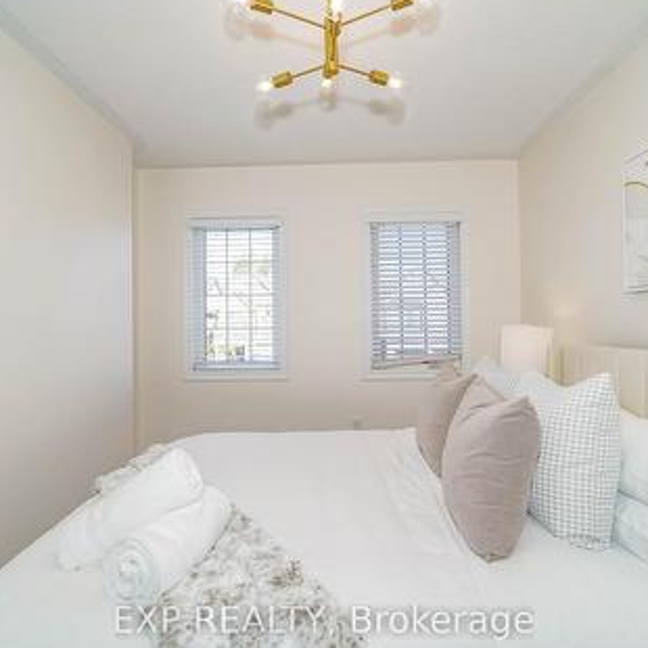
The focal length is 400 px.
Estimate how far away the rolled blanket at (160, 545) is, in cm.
96.0
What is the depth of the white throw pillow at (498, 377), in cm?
190.7
